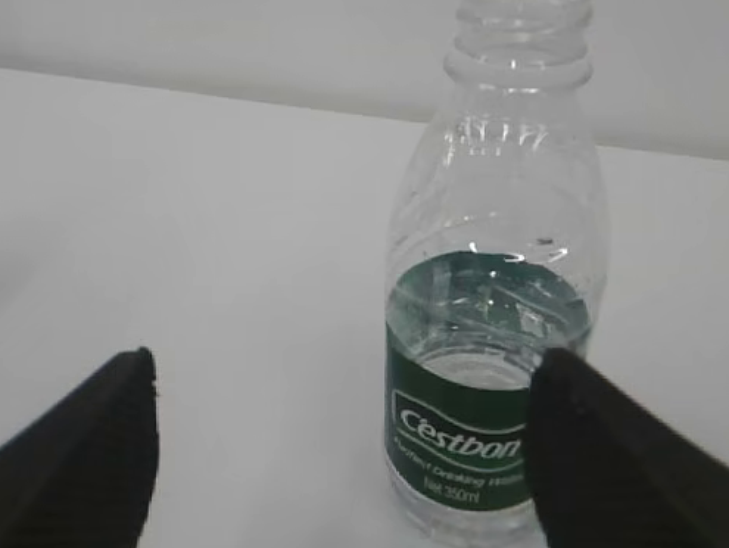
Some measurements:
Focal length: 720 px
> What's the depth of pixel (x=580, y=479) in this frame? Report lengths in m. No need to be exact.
~0.10 metres
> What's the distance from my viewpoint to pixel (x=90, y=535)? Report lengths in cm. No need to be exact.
~9 centimetres
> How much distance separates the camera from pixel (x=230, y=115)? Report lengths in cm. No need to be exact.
~50 centimetres
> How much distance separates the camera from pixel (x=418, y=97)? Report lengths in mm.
~494 millimetres
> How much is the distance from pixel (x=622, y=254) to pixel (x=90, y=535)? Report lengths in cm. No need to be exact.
~32 centimetres
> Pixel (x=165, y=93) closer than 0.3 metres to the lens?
No
